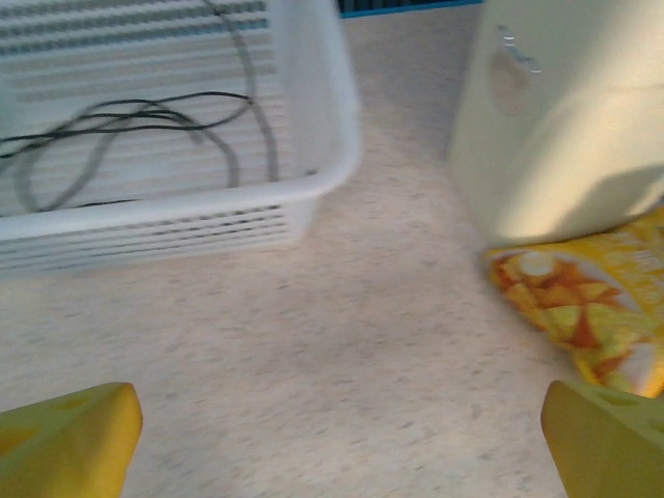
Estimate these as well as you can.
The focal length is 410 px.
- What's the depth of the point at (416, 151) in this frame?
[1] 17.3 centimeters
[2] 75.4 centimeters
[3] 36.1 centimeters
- 3
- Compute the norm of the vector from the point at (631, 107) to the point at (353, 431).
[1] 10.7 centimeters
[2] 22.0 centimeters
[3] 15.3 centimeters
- 2
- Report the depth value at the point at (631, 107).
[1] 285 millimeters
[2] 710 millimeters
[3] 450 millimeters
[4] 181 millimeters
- 4
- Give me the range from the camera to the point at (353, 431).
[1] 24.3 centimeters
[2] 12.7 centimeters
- 1
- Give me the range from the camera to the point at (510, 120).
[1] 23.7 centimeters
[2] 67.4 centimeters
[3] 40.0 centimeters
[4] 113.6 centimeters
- 1
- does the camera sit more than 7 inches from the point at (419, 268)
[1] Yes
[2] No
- 1
